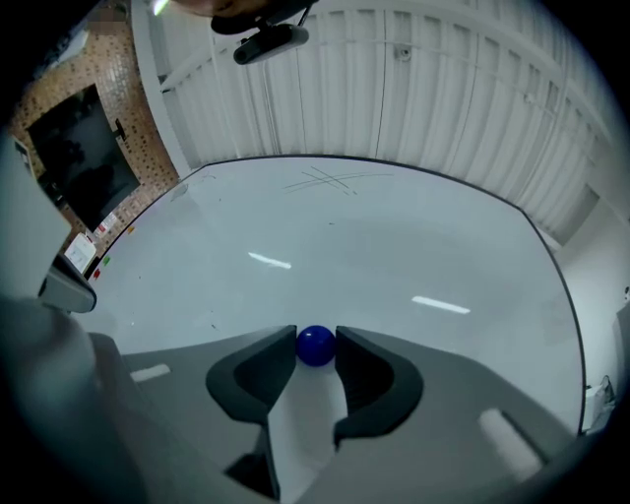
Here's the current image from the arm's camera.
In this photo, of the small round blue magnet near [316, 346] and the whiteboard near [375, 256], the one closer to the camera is the small round blue magnet.
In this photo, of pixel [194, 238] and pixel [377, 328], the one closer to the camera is pixel [377, 328].
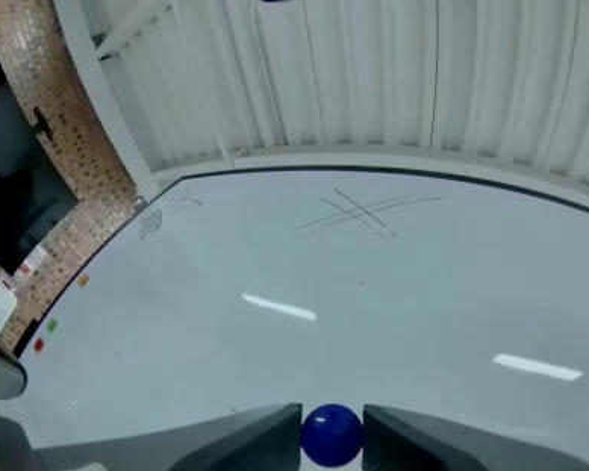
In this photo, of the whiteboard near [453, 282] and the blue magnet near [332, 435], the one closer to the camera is the blue magnet.
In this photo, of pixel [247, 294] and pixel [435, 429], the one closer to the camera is pixel [435, 429].
